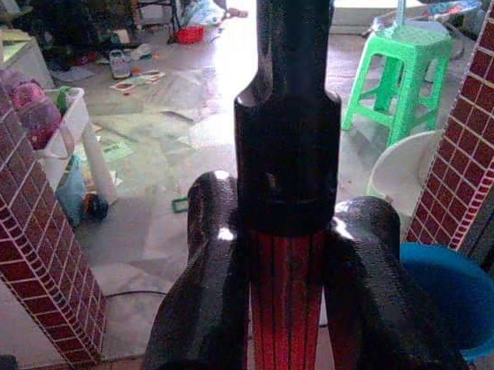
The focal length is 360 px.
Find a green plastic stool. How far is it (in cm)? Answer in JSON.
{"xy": [408, 48], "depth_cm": 127.3}
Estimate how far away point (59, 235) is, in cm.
69.9
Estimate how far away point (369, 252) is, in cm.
7.4
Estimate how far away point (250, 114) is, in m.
0.068
